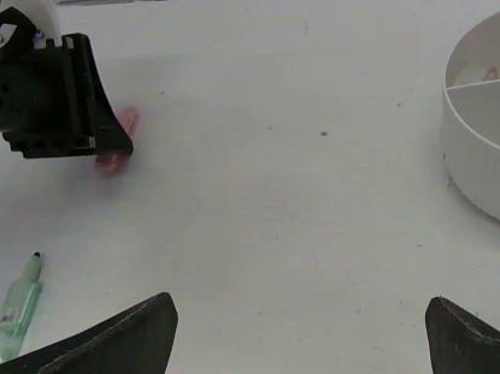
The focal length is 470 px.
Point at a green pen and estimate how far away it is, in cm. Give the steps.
Location: (18, 309)
Edges: (3, 307), (31, 317)
Size in pixels = √((31 − 3)² + (317 − 307)²) = 30 px
Actual size ≈ 2.6 cm
Depth = focal length × actual size ÷ size in pixels = 470 × 2.6 ÷ 30 = 40.7 cm
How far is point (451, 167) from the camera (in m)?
0.35
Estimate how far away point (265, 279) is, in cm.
37.6
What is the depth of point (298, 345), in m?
0.34
